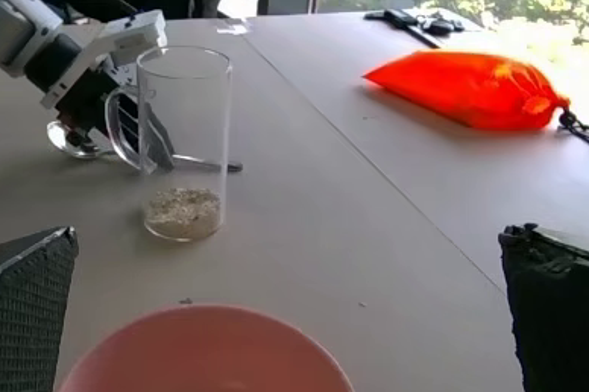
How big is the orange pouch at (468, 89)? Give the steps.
True size ≈ 21.2 cm
Endpoints: (366, 76), (568, 102)
Apparent size = √((568 − 366)² + (102 − 76)²) = 204 px
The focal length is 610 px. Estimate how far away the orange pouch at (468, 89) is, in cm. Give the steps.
Depth = focal length × true size ÷ apparent size = 610 × 21.2 ÷ 204 = 63.4 cm
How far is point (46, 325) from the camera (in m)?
0.089
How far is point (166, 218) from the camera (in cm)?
44.6
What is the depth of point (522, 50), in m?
0.837
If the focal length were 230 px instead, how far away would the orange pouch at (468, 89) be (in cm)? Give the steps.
Depth = focal length × true size ÷ apparent size = 230 × 21.2 ÷ 204 = 23.9 cm
